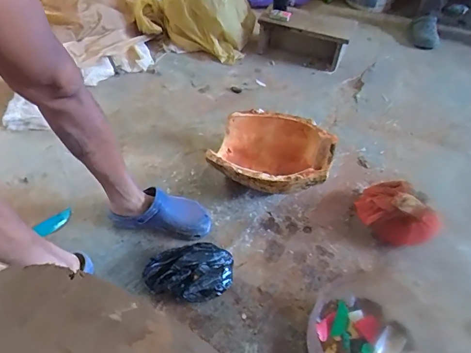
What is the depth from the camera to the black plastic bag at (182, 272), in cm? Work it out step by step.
Edge pixels: (142, 272), (233, 272)
Physical size parallel to the image plane ≈ 21.4 cm
Size in pixels = 233 - 142 = 91 px
Focal length ≈ 360 px
Distance = focal length * physical size / size in pixels = 360 * 21.4 / 91 = 84.7 cm
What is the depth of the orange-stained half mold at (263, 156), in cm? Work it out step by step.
Edge pixels: (207, 149), (327, 178)
Physical size parallel to the image plane ≈ 36.3 cm
Size in pixels = sqrt((327 - 207)^2 + (178 - 149)^2) = 123 px
Distance = focal length * physical size / size in pixels = 360 * 36.3 / 123 = 106.2 cm
